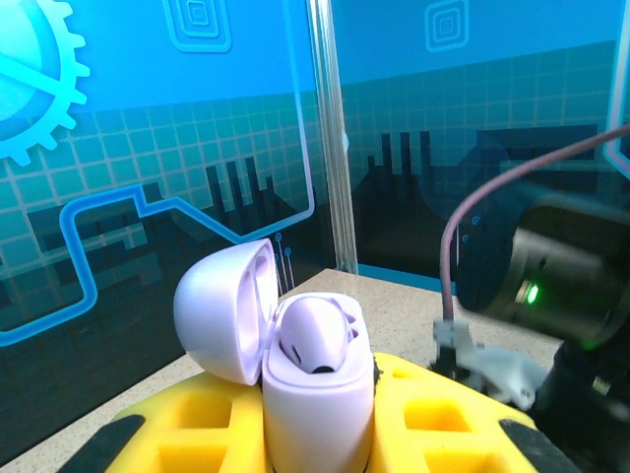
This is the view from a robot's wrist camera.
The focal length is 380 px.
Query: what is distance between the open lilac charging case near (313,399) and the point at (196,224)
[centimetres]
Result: 62.1cm
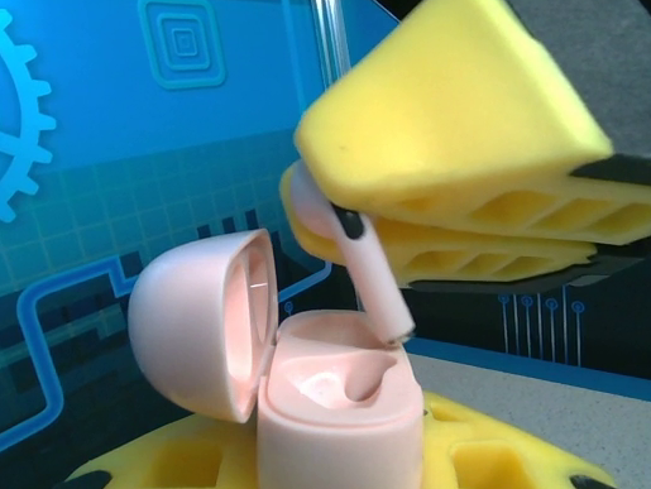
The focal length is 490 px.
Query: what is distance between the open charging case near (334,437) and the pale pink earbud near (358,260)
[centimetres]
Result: 2.5cm
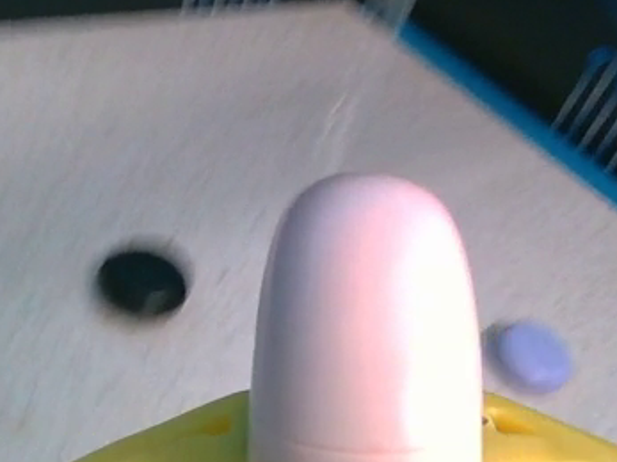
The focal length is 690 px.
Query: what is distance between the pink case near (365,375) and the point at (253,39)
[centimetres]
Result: 63.1cm
